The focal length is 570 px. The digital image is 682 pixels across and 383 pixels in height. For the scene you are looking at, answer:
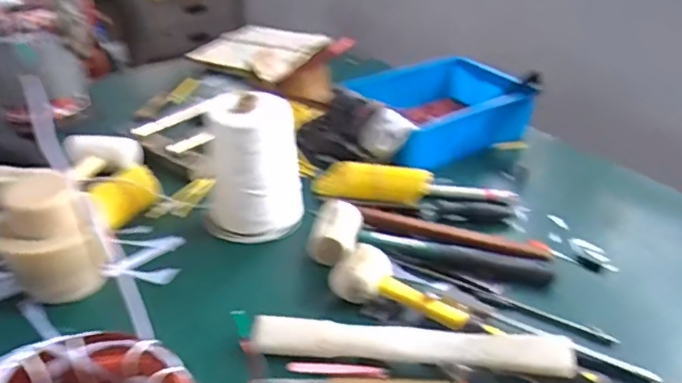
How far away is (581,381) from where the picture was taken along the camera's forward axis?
1.741ft

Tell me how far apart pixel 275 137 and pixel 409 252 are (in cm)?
21.6

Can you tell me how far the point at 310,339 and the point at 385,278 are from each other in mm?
111

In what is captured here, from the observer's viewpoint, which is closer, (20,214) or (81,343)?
(81,343)

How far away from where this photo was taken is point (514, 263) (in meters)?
0.68

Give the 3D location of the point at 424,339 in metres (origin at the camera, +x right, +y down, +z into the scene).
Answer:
(0.081, 0.145, 0.559)

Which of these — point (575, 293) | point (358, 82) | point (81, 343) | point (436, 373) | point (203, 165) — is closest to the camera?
point (81, 343)

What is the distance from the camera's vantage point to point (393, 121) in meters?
0.82

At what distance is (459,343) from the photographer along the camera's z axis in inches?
21.67

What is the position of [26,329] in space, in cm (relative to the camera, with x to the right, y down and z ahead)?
(-33.2, 14.6, 60.4)

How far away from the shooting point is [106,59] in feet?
5.31

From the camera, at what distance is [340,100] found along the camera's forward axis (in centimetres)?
92.2

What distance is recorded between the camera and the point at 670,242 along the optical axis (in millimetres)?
788

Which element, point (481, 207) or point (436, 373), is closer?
point (436, 373)

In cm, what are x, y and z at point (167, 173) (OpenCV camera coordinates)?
(-26.9, -2.8, 88.8)

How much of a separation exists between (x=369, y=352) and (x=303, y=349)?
0.07 metres

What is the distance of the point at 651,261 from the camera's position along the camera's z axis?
29.41 inches

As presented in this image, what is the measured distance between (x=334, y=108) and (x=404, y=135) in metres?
0.15

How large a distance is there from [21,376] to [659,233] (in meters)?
0.81

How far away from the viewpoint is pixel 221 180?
715 millimetres

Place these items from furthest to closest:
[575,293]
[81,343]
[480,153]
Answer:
[480,153] > [575,293] > [81,343]

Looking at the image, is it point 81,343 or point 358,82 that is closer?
point 81,343

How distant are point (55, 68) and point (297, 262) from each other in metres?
0.61
